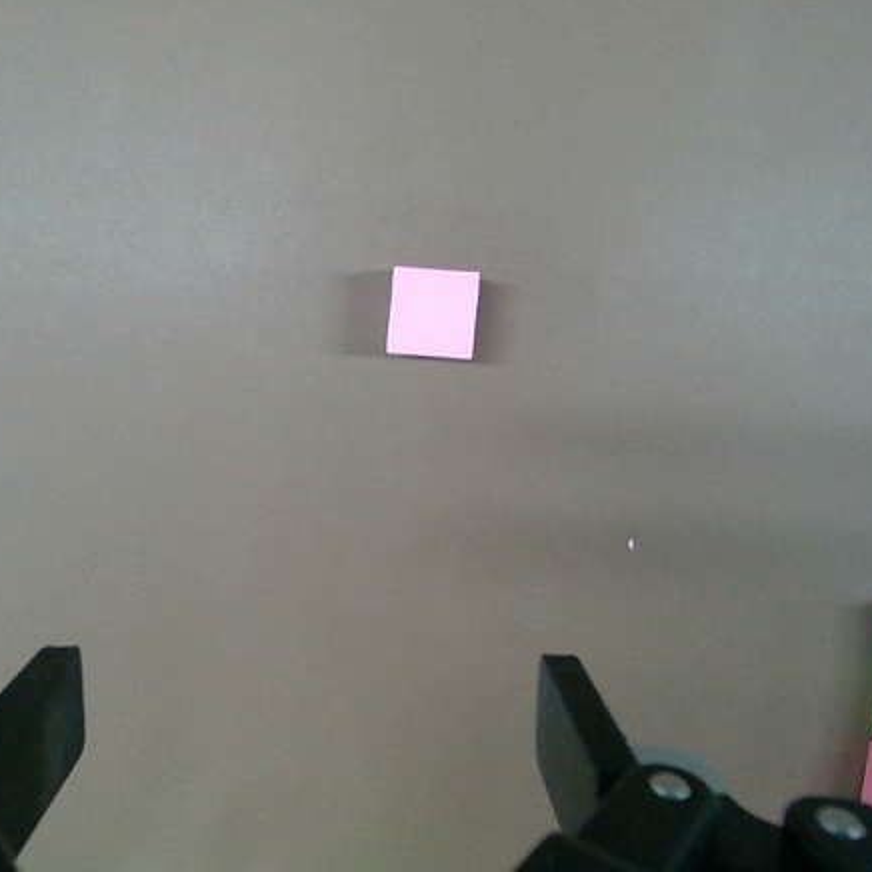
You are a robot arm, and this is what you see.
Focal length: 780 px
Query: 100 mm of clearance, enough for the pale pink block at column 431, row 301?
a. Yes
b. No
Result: a
